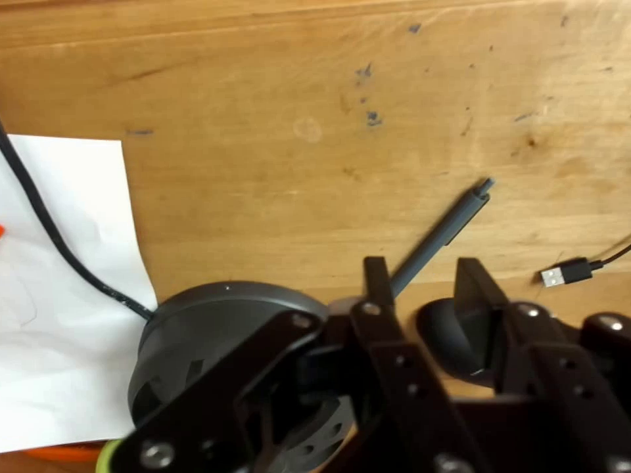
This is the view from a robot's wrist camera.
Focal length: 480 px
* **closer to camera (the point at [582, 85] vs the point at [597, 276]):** The point at [582, 85].
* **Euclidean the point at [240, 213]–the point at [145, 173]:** 2.4 inches.
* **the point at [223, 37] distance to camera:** 9.5 inches.
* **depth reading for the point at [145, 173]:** 11.4 inches.
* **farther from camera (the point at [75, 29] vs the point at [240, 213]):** The point at [240, 213].
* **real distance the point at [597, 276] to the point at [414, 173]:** 6.3 inches.
